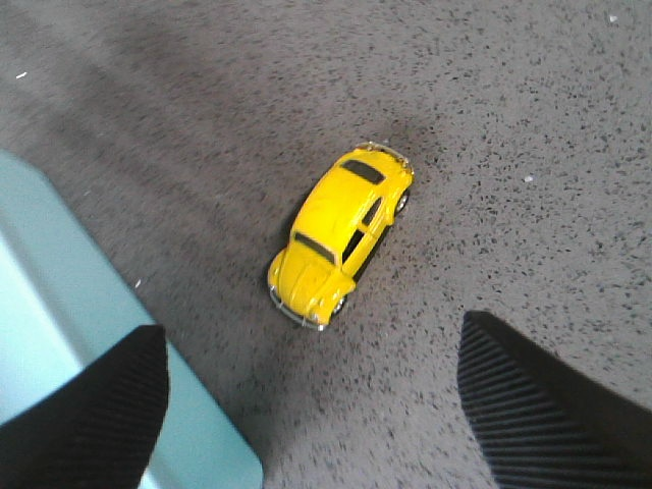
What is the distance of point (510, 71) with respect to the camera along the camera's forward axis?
0.30m

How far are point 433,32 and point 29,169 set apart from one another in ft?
1.04

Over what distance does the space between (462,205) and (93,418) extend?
0.24 m

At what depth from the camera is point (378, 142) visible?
12.36 inches

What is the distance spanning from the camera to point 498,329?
0.10 metres

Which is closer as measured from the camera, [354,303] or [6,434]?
[6,434]

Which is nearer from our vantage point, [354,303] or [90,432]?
[90,432]

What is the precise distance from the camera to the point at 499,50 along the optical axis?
30.4 cm

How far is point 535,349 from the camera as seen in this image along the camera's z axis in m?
0.09

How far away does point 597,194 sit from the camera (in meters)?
0.27

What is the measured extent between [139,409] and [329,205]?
0.19m

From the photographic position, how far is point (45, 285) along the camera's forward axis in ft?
0.83

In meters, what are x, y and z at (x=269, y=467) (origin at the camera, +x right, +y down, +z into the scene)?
(-0.032, 0.137, 0.282)

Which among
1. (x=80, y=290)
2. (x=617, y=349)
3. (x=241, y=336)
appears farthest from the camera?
(x=241, y=336)

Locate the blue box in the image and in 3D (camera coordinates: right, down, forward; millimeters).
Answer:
(61, 326), at (-123, 48, 233)

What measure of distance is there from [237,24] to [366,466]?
31.0 cm

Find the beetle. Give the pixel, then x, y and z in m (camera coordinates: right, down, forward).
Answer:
(341, 232), at (0.008, 0.006, 0.265)

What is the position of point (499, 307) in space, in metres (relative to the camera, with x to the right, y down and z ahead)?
(0.091, 0.045, 0.265)

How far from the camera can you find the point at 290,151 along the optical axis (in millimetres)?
332
